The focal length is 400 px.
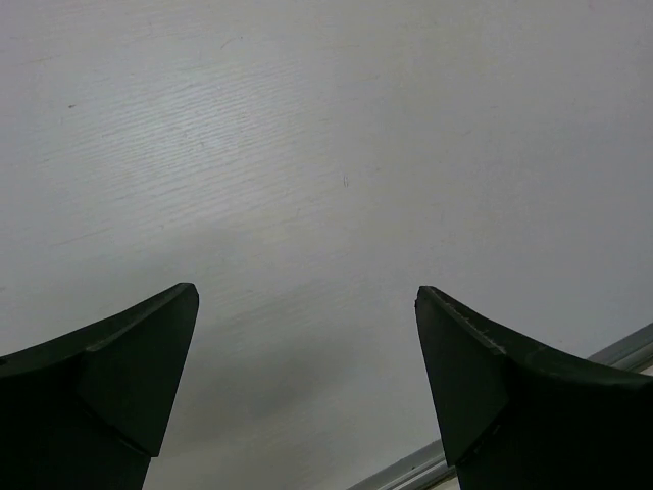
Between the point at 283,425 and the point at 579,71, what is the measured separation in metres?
0.358

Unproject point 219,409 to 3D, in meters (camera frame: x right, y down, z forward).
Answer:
(-0.062, 0.101, 0.251)

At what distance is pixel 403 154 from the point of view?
28.3cm

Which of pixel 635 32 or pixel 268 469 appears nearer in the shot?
pixel 268 469

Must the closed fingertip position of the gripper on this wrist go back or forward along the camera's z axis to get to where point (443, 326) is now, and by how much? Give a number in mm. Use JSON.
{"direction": "back", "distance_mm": 32}

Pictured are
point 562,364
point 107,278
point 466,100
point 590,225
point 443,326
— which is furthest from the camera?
point 590,225

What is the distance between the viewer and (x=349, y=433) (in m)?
0.274

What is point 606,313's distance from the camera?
334 millimetres

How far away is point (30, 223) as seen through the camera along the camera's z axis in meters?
0.223

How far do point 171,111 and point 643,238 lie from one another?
39.2cm

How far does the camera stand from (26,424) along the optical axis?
0.065 metres

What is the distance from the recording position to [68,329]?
228mm

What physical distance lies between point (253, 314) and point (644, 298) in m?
0.338

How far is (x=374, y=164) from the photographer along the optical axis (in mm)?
277

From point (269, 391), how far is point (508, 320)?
0.619 feet

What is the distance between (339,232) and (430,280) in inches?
3.03

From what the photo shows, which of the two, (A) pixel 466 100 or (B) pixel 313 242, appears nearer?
(B) pixel 313 242

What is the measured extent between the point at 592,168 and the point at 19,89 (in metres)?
0.409

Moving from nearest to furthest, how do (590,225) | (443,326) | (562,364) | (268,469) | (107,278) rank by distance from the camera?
(562,364) < (443,326) < (107,278) < (268,469) < (590,225)

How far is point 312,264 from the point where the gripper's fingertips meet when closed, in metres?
0.117

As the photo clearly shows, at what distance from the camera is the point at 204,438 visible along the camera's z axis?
249 mm

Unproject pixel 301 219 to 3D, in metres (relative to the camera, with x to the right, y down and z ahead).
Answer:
(-0.011, -0.019, 0.264)

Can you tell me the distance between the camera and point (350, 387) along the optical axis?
27.4cm

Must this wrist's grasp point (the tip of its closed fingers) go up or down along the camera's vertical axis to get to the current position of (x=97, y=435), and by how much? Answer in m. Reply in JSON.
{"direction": "down", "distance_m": 0.023}

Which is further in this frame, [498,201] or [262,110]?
[498,201]

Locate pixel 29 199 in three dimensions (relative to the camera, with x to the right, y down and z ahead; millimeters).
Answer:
(-163, -28, 222)

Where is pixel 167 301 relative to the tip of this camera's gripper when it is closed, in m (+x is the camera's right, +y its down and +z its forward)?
(-0.041, 0.000, -0.026)
